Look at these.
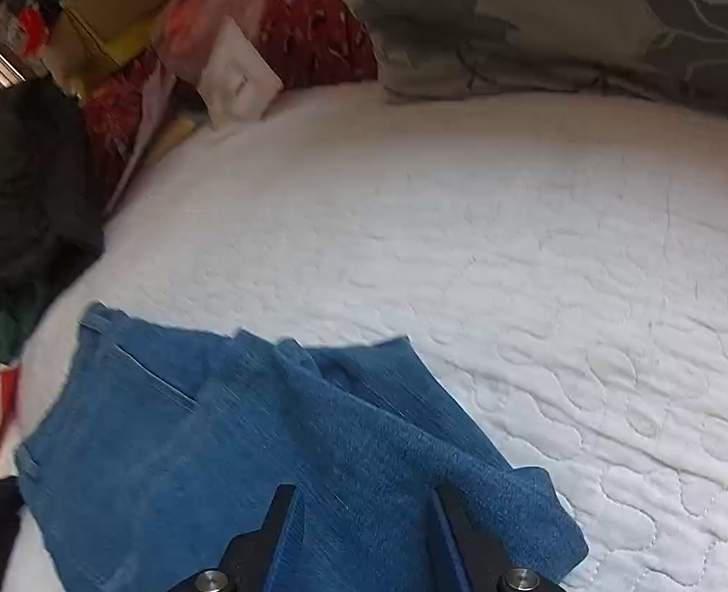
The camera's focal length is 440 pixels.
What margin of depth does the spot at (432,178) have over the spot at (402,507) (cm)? 16.8 cm
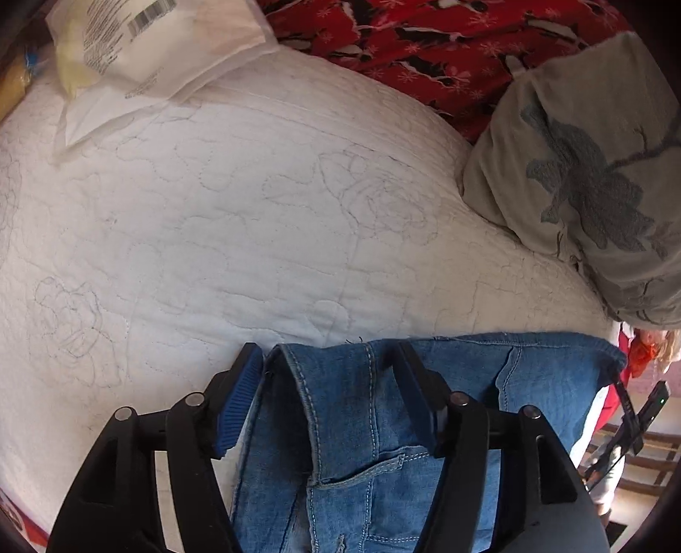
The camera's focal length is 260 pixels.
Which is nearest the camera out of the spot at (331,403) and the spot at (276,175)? the spot at (331,403)
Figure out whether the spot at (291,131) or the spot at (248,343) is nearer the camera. the spot at (248,343)
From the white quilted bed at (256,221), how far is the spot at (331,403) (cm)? 9.3 cm
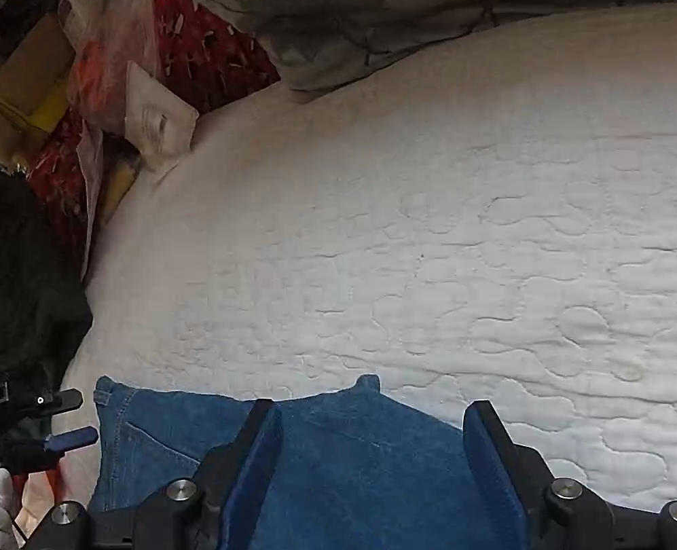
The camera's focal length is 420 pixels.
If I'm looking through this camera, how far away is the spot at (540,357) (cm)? 15.7 cm
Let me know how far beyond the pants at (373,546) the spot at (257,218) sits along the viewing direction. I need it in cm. 20.4 cm
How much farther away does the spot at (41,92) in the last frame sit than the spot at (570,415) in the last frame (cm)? 56.6 cm
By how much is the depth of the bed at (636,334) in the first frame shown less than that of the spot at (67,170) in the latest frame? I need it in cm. 62.9 cm
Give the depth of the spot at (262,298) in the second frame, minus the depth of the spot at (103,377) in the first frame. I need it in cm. -16.0 cm
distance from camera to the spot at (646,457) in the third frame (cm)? 11.6 cm
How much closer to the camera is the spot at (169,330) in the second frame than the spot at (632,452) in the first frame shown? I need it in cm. 3.6 cm
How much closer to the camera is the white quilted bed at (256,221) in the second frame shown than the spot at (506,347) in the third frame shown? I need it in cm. 4.3 cm
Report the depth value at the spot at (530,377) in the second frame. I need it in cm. 17.3 cm
